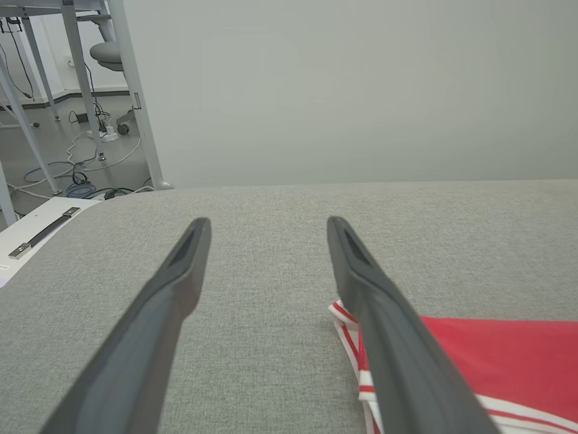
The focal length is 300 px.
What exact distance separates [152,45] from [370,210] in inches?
20.05

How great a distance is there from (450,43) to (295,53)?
282 millimetres

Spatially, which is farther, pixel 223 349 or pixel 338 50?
pixel 338 50

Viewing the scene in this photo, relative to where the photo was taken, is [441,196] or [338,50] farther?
[338,50]

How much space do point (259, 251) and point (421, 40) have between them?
0.506m

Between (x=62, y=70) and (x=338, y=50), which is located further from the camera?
(x=62, y=70)

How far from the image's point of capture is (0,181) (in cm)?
79.2

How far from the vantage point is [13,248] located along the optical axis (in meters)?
0.592

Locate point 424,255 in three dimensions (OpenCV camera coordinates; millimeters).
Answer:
(135, 38, 311)

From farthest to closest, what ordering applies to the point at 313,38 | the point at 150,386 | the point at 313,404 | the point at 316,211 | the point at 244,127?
the point at 244,127
the point at 313,38
the point at 316,211
the point at 313,404
the point at 150,386

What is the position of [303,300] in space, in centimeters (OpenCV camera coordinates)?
(1.2, 7.2, 26.1)

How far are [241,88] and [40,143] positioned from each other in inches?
71.75

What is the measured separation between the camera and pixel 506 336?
234mm

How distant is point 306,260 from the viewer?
0.301 meters

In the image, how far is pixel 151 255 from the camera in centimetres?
30.7

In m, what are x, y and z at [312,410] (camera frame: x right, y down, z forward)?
(0.015, 0.125, 0.194)

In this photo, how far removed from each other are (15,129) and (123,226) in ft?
7.815

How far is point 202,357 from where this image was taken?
217mm

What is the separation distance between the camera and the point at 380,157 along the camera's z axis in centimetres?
68.2

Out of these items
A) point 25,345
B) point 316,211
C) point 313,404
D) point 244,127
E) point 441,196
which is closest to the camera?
point 313,404

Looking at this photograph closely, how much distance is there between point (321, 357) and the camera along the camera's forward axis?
221mm

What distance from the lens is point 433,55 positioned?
0.562 m

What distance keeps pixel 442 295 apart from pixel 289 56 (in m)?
0.485
